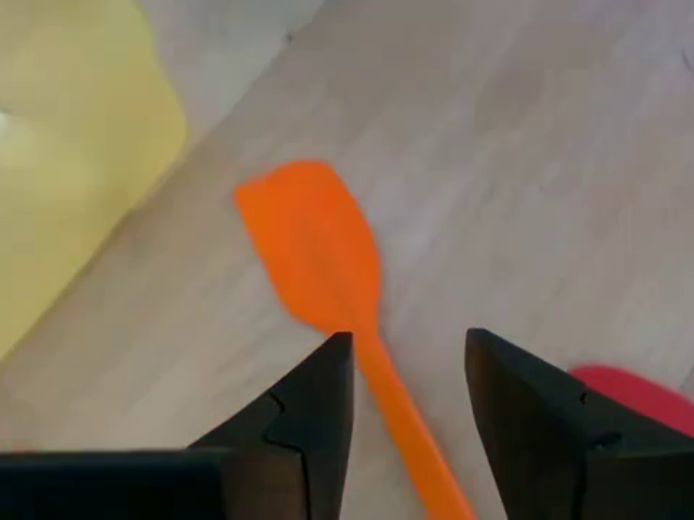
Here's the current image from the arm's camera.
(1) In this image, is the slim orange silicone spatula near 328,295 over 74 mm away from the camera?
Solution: yes
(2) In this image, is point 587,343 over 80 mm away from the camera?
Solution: yes
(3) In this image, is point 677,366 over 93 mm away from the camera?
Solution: yes
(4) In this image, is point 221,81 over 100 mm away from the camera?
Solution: yes
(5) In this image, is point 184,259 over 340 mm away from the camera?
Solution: no
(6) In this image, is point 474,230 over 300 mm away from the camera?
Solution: no
